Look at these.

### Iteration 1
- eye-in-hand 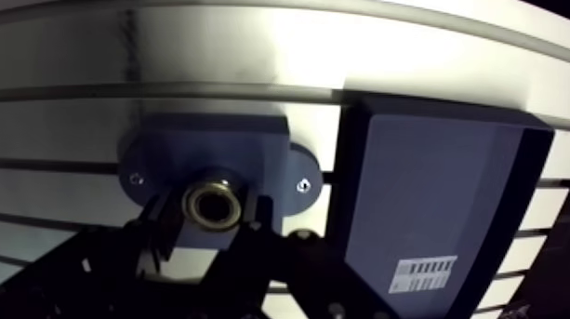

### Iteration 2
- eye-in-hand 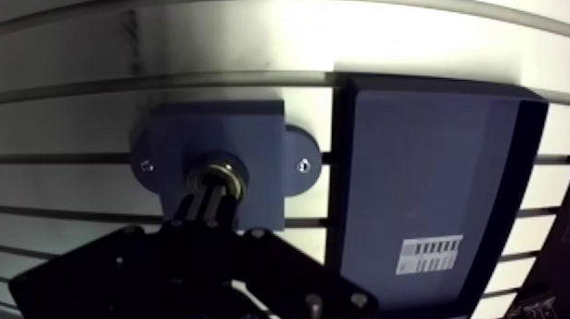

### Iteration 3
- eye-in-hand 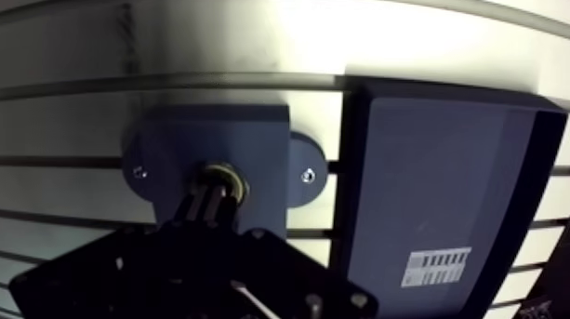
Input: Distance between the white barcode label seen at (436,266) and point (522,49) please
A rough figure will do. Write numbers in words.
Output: Sixteen centimetres
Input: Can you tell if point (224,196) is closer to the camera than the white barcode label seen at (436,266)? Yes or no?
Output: Yes
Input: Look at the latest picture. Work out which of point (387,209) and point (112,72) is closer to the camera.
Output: Point (112,72)
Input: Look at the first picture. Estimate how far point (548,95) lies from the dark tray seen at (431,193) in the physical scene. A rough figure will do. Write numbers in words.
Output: Eleven centimetres
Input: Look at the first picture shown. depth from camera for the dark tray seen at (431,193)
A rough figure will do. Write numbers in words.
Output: Twenty-one centimetres
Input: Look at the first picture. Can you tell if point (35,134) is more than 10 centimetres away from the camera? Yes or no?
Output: Yes
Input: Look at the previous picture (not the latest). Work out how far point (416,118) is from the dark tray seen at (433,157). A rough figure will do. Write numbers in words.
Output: Three centimetres
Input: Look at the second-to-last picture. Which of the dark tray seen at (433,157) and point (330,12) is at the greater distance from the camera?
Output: The dark tray seen at (433,157)
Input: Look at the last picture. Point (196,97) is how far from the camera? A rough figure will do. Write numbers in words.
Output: Eighteen centimetres
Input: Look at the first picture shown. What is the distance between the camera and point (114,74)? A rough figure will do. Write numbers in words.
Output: Seventeen centimetres
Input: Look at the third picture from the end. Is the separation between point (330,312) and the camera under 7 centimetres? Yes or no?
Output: No
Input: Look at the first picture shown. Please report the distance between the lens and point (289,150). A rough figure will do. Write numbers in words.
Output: Seventeen centimetres
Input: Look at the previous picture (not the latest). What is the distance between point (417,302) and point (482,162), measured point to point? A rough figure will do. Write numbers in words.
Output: Fourteen centimetres
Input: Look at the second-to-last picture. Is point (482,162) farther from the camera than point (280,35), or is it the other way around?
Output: Point (482,162)
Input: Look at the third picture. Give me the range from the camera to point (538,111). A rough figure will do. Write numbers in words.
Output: Eighteen centimetres
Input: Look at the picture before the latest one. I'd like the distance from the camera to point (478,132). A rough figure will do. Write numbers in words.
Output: Twenty-one centimetres
